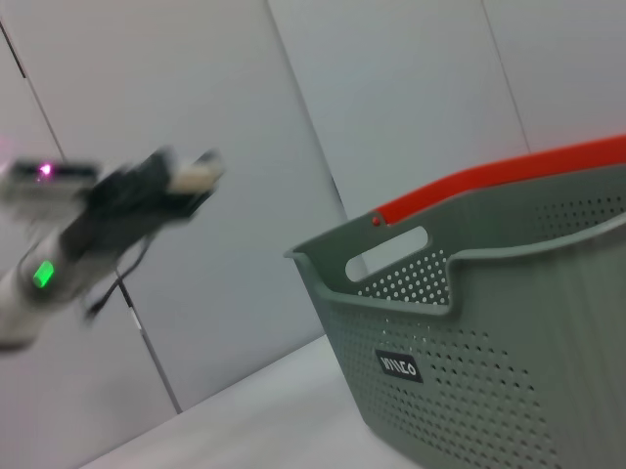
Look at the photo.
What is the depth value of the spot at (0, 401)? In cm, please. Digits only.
79.4
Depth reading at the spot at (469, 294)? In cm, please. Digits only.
33.3
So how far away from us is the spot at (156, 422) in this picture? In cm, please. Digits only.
85.8
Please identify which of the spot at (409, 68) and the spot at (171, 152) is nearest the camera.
spot at (409, 68)
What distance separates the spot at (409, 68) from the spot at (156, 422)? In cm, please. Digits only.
59.9
